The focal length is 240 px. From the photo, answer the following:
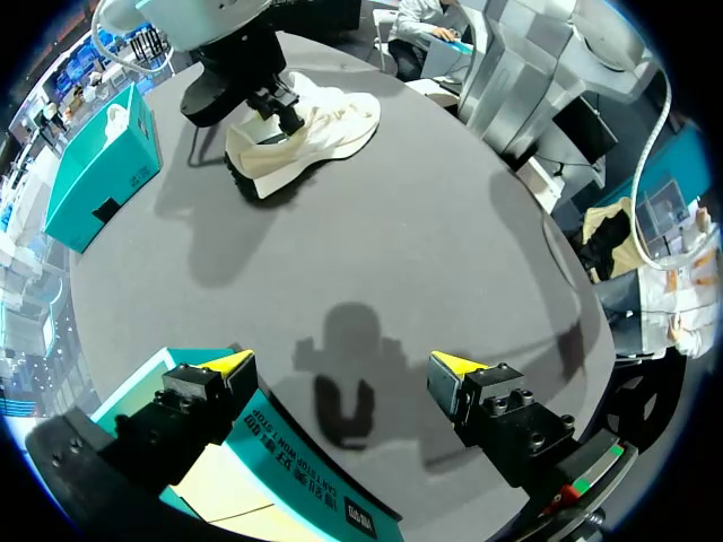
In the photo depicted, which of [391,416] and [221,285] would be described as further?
[221,285]

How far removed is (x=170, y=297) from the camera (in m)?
0.282

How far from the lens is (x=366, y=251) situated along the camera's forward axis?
0.327 metres

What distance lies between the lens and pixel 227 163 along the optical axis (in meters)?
0.281

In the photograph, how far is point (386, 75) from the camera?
0.480 metres

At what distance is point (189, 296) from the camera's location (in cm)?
28.6

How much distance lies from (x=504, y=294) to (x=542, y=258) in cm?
14.0

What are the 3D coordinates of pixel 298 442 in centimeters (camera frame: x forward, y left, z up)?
(22.8, 6.5, -20.9)

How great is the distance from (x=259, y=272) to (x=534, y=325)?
0.445 meters

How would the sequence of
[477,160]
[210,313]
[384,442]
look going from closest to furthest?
1. [384,442]
2. [210,313]
3. [477,160]

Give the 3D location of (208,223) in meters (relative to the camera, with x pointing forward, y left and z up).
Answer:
(0.321, 0.226, 0.072)

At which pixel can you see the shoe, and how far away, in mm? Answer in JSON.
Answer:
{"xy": [316, 120], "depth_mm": 287}

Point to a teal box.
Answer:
(96, 171)

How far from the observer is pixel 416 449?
248mm

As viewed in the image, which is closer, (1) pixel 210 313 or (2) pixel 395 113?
(1) pixel 210 313

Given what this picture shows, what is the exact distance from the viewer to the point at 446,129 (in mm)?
423

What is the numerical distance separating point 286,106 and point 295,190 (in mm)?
158

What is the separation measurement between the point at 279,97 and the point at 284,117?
5.3 centimetres

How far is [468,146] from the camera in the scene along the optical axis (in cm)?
41.4
